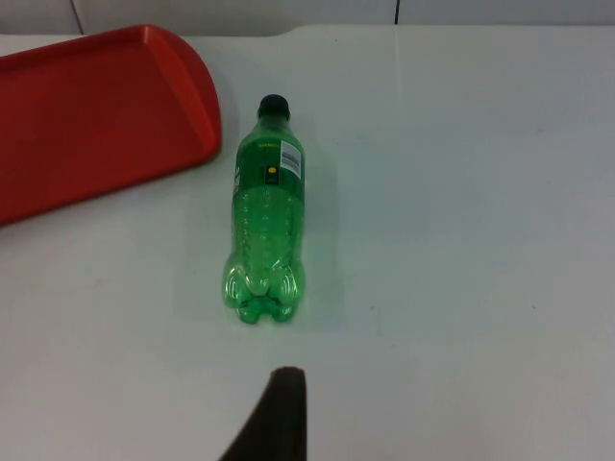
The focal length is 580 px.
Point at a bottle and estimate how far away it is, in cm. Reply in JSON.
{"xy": [263, 271], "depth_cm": 42.6}
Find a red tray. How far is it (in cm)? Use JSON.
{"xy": [110, 110], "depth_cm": 62.1}
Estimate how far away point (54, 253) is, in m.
0.505
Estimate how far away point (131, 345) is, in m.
0.447
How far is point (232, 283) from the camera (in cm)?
43.3
